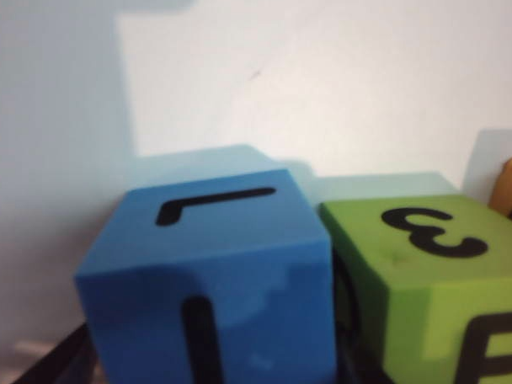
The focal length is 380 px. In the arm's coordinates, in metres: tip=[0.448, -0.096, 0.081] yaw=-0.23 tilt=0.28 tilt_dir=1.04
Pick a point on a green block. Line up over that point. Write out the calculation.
Green block: at (422, 274)
Spot straight below the gripper: (214, 336)
Error right in the picture ≈ 0.045 m
Error up in the picture ≈ 0.022 m
Picture right, in the arm's axes = (cos(yaw), sin(yaw)) = (cos(-0.23), sin(-0.23)) = (0.974, -0.228)
Picture up, in the arm's axes = (-sin(yaw), cos(yaw)) = (0.228, 0.974)
Move = error right × picture right + error up × picture up = 0.045 × (0.974, -0.228) + 0.022 × (0.228, 0.974) = (0.049, 0.011) m
New position = tip + move = (0.448, -0.096) + (0.049, 0.011) = (0.497, -0.085) m
Distance to move = √(0.049² + 0.011²) = 0.050 m
Already lined up (within 0.02 m)? 0.050 ≥ 0.02, so no
